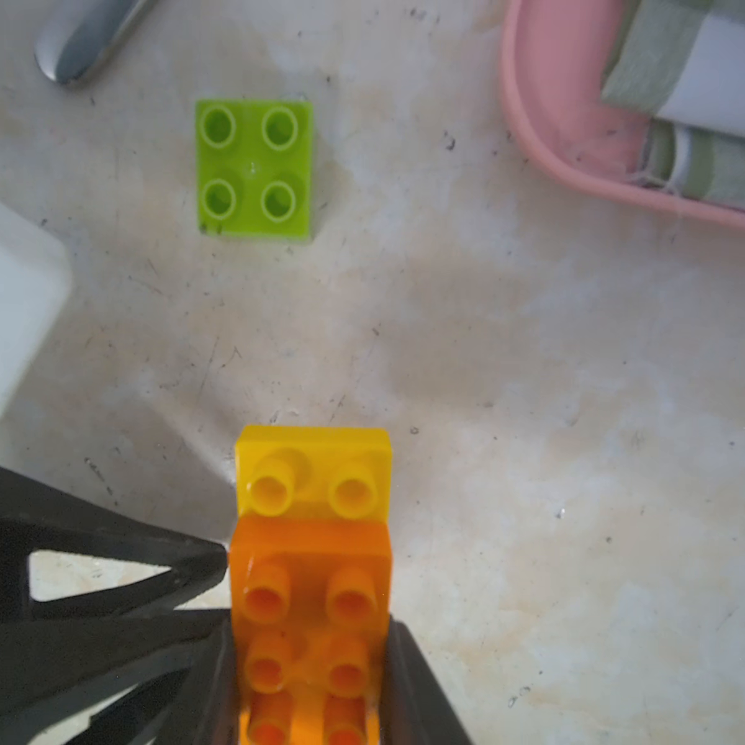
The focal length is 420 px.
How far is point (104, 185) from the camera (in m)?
0.135
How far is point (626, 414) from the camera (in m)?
0.140
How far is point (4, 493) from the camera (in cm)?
11.0
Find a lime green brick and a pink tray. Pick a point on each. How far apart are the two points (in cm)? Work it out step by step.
Lime green brick: pixel (253, 135), depth ≈ 11.1 cm
Pink tray: pixel (580, 138), depth ≈ 11.3 cm
Difference in the image plane ≈ 8.8 cm
Depth difference = 11.3 − 11.1 = 0.2 cm
Total distance = √(difference in the image plane² + depth difference²) = √(8.8² + 0.2²) = 8.8 cm
